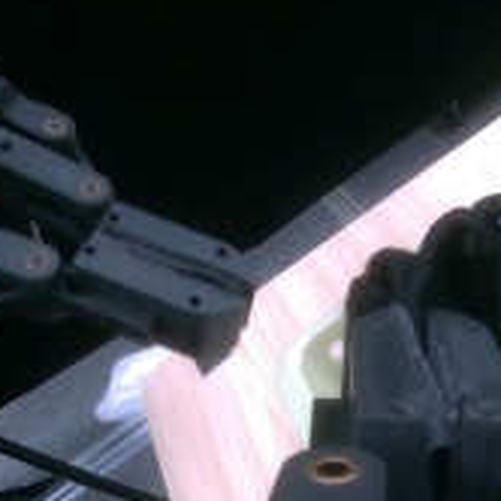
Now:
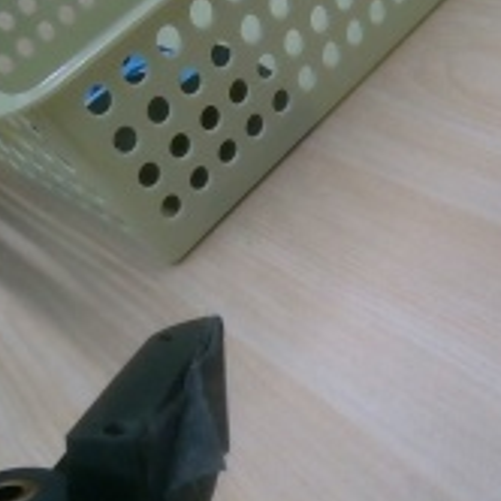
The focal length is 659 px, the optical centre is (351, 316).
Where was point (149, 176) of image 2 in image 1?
out of view
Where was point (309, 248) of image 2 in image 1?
out of view
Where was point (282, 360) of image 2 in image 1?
out of view
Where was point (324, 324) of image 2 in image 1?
out of view
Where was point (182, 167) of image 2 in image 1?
out of view
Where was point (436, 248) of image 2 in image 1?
out of view
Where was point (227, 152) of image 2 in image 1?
out of view
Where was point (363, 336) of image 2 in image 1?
out of view
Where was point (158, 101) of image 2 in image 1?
out of view
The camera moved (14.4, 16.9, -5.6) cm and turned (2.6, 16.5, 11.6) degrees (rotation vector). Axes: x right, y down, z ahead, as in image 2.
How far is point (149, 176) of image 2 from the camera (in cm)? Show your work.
Match in image 1: out of view, so can't triangulate
Estimated depth ≈ 23.1 cm
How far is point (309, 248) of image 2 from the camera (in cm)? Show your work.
Match in image 1: out of view, so can't triangulate
Estimated depth ≈ 23.1 cm
